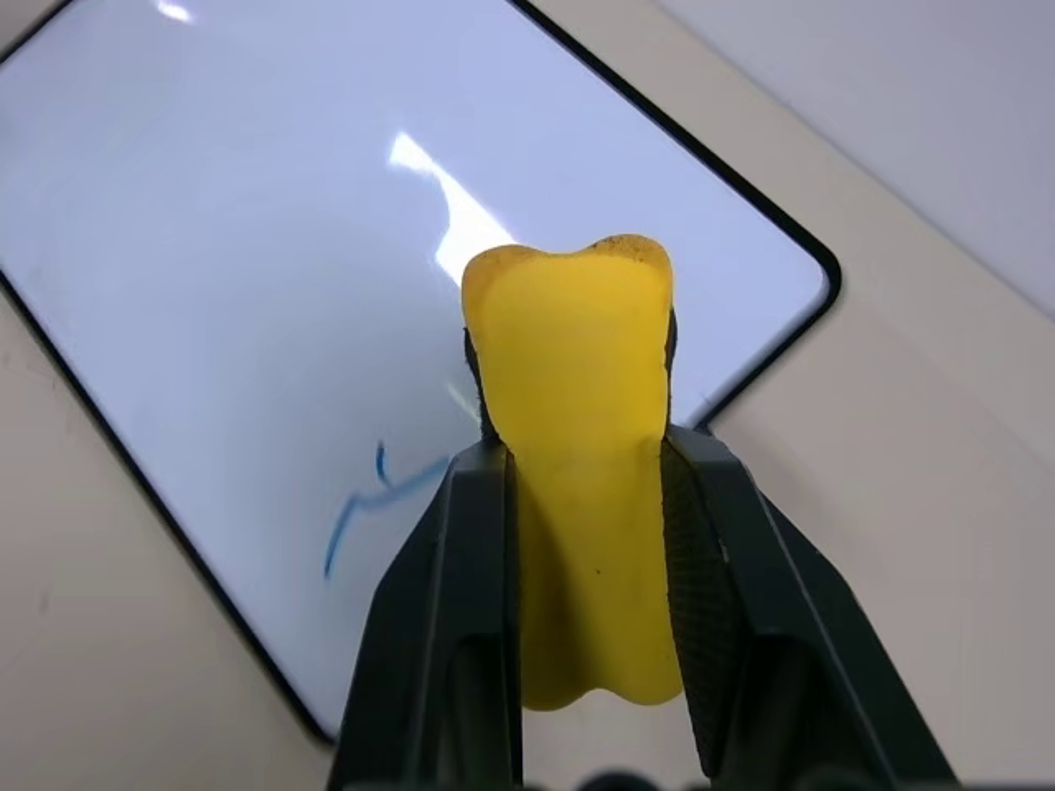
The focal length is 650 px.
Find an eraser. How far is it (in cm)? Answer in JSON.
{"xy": [577, 480], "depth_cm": 9.2}
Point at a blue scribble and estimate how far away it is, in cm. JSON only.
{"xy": [365, 506], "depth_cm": 20.2}
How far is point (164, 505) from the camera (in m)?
0.213
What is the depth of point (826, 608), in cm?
6.4
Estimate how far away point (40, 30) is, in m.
0.247
